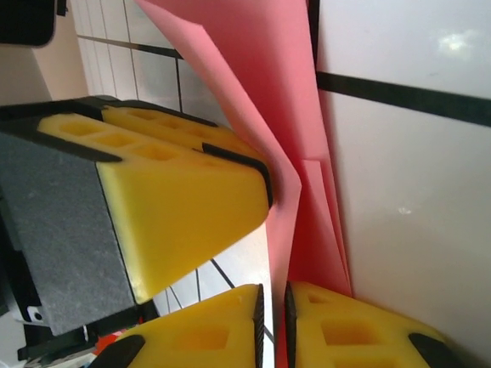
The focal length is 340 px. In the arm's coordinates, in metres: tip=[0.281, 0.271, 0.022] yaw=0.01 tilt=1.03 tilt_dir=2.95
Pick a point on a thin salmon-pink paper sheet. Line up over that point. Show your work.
Thin salmon-pink paper sheet: pixel (235, 23)
Going straight down, the gripper lands at: (275, 300)
Offset right in the image ≈ -0.021 m
Offset up in the image ≈ 0.073 m
Image right, in the arm's axes = (cos(yaw), sin(yaw)) = (cos(0.01), sin(0.01)) = (1.000, 0.010)
Image up, in the arm's axes = (-sin(yaw), cos(yaw)) = (-0.010, 1.000)
Move = offset right × image right + offset up × image up = -0.021 × (1.000, 0.010) + 0.073 × (-0.010, 1.000) = (-0.022, 0.073) m
Target = tip + move = (0.281, 0.271) + (-0.022, 0.073) = (0.259, 0.344) m
Length of the move = √((-0.022)² + 0.073²) = 0.076 m
Lined up before moving (within 0.02 m)? 0.076 ≥ 0.02, so no
